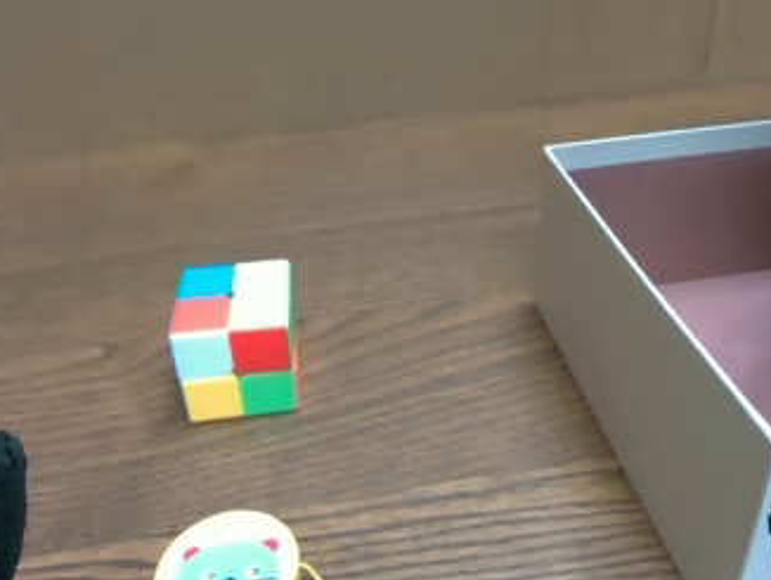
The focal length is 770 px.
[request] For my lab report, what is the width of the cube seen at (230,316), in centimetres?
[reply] 5.0 cm.
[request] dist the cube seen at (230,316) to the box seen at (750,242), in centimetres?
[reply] 27.5 cm.
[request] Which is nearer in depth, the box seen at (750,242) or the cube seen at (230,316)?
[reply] The cube.
